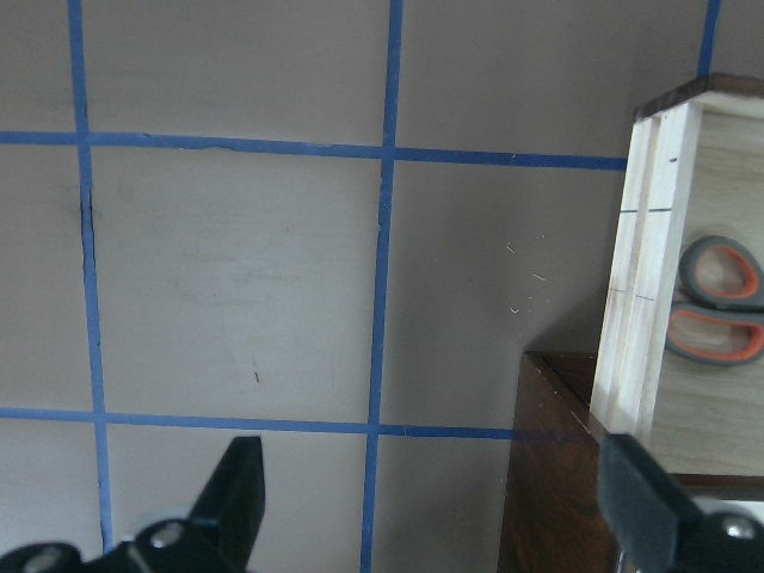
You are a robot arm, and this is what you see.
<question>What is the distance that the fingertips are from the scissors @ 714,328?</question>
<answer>Roughly 11.7 inches.</answer>
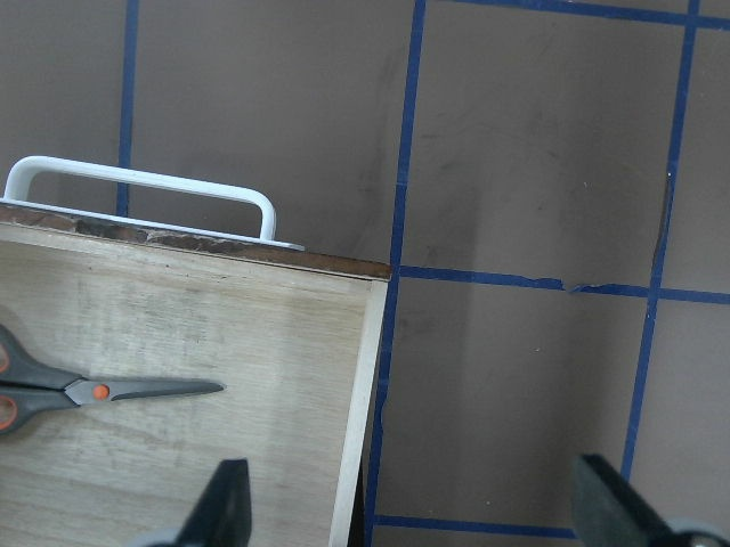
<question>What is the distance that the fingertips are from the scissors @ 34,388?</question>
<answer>Roughly 11.3 inches.</answer>
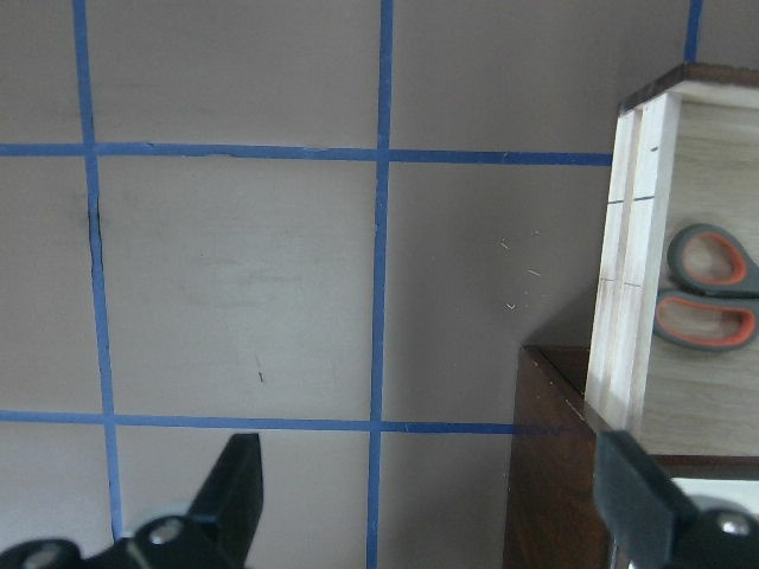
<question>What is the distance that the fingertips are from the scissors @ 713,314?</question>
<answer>Roughly 11.9 inches.</answer>
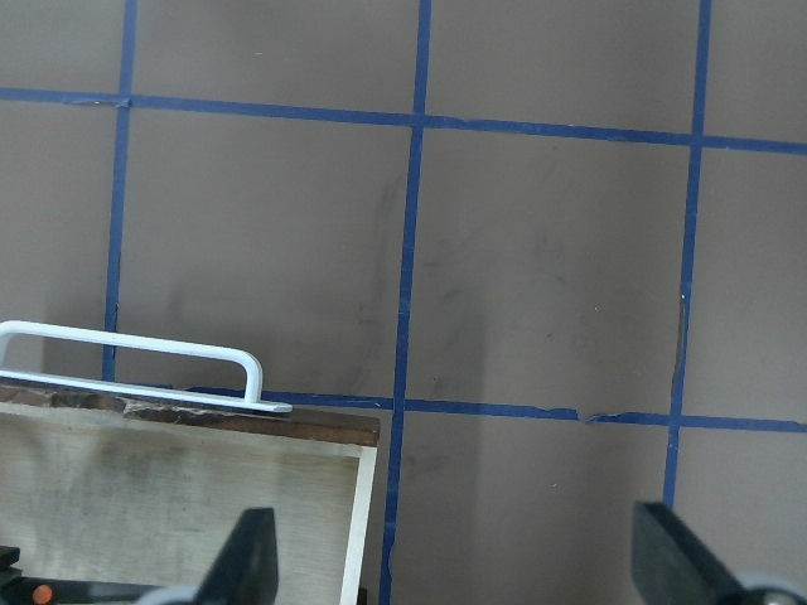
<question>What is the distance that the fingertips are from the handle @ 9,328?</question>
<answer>Roughly 12.5 inches.</answer>
